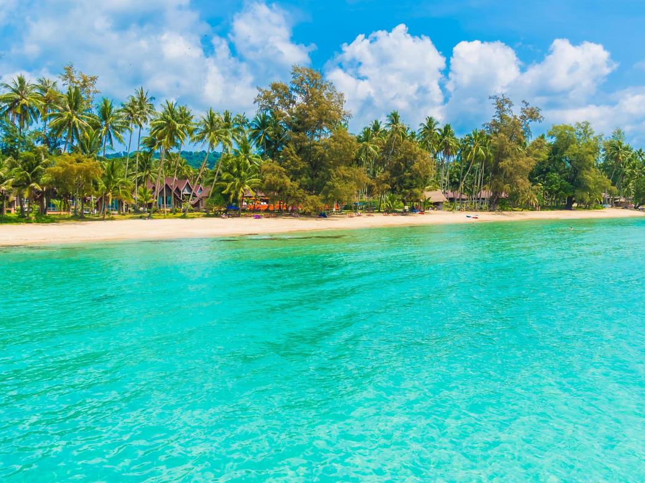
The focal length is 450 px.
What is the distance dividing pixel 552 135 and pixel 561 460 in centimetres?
8050

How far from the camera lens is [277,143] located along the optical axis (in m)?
58.5

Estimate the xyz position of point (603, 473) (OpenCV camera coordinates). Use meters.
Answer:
(3.48, 2.88, 5.33)

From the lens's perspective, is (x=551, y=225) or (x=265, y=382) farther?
(x=551, y=225)

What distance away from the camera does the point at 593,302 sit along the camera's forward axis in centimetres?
1337

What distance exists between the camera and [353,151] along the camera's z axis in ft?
179

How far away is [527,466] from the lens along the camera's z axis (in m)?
5.59

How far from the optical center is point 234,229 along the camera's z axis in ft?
145

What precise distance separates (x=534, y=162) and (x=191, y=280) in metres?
63.4

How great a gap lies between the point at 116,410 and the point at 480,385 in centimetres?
609

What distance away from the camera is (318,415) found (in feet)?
23.6

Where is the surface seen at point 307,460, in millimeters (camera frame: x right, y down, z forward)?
(-173, 2855, 6057)

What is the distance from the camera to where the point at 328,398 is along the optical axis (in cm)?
780

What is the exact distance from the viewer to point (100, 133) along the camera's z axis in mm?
50840

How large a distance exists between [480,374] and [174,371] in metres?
5.93

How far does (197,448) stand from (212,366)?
305 centimetres

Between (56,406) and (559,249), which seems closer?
(56,406)

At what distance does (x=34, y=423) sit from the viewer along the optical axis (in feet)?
24.5

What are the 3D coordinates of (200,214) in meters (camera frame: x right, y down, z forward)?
(-14.93, -3.41, 57.97)

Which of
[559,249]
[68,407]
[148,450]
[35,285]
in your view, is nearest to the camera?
[148,450]

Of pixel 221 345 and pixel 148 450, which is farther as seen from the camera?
pixel 221 345

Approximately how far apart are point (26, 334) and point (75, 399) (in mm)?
4915

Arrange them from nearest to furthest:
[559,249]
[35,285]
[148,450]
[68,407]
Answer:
[148,450] → [68,407] → [35,285] → [559,249]
